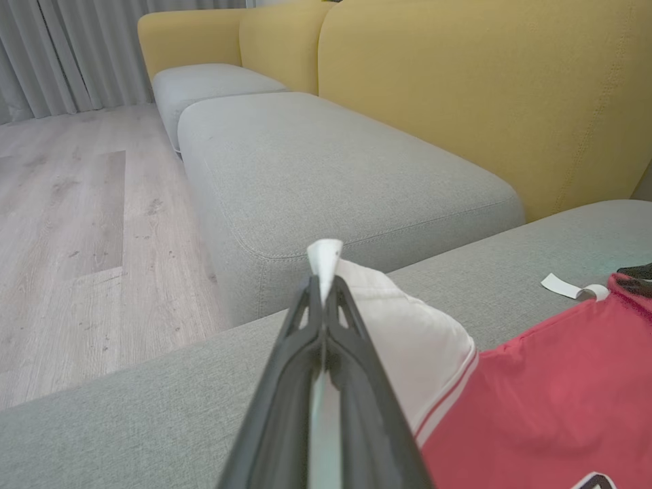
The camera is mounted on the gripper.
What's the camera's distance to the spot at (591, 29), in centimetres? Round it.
Approx. 54 centimetres.
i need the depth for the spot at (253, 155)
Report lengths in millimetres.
Approx. 710 millimetres.
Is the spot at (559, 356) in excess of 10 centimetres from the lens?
Yes.
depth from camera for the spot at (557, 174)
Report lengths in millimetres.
Approx. 642 millimetres.
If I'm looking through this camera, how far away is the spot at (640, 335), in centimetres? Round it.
Approx. 27 centimetres.
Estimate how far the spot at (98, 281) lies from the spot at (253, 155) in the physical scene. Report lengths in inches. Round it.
Approx. 24 inches.
